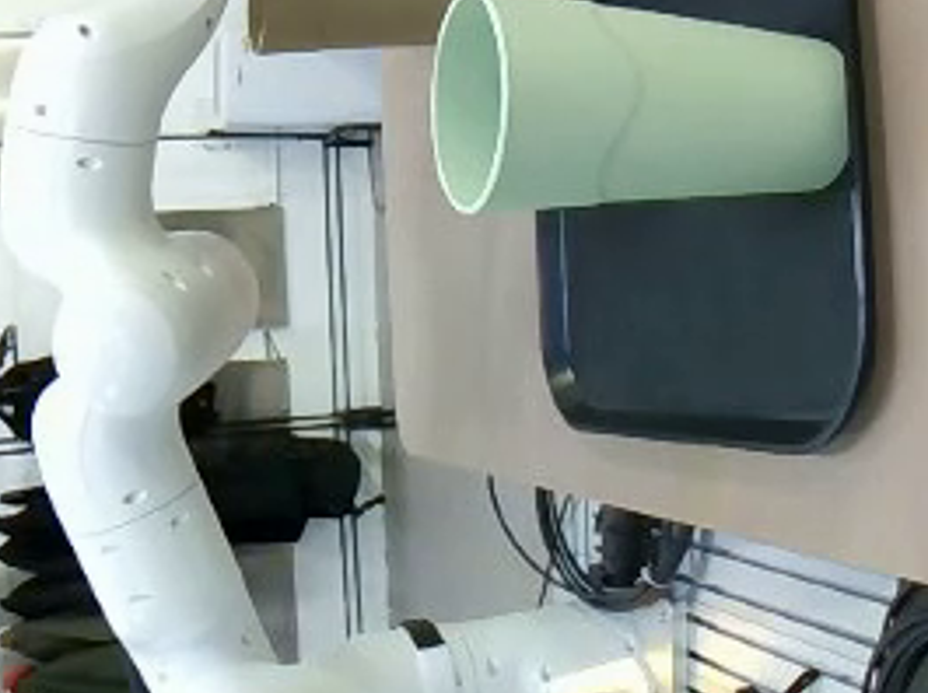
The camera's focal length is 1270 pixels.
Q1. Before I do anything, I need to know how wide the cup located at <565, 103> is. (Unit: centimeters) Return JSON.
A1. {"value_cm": 7.3}

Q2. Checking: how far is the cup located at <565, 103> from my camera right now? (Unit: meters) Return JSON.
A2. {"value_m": 0.440}

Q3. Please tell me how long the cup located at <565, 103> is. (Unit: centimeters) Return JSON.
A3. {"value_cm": 17.1}

